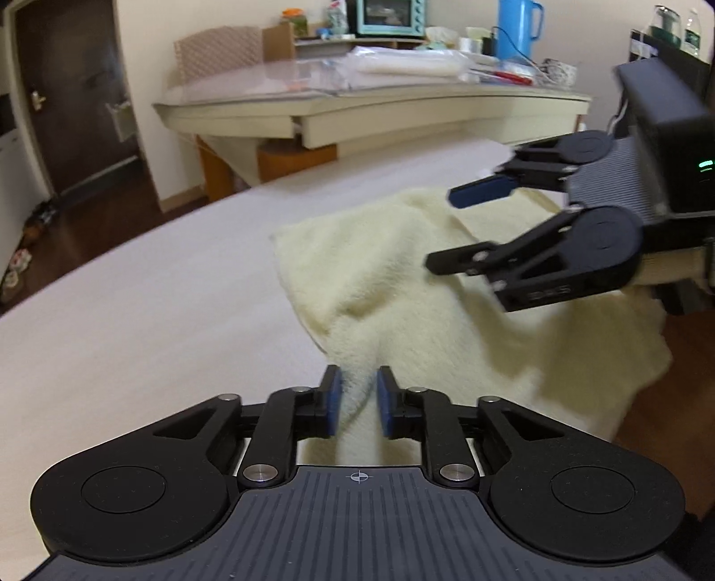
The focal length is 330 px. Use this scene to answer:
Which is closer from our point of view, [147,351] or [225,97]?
[147,351]

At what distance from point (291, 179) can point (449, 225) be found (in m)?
0.19

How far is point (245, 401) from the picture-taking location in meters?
0.17

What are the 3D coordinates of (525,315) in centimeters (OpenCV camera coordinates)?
(11.0, 1.4, 20.0)

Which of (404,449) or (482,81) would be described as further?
(482,81)

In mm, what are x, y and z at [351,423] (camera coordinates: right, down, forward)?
(-3, 64, 157)

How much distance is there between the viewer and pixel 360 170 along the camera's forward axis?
1.233ft

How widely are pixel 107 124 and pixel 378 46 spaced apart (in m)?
2.38

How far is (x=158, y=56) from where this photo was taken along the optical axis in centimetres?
109.1

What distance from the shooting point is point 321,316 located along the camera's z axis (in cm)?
20.5

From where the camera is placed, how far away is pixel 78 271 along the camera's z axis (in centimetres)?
26.0

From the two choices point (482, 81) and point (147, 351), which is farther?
point (482, 81)

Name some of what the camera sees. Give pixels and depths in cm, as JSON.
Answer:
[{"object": "pale bed sheet", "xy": [134, 304], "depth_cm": 22.3}, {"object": "cream-coloured fluffy towel", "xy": [393, 291], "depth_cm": 21.7}]

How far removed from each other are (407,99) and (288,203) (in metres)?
0.22

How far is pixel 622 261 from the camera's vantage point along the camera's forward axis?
0.376 ft

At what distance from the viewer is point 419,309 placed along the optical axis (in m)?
0.20

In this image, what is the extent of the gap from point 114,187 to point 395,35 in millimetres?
2338

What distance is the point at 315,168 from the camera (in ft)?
1.27
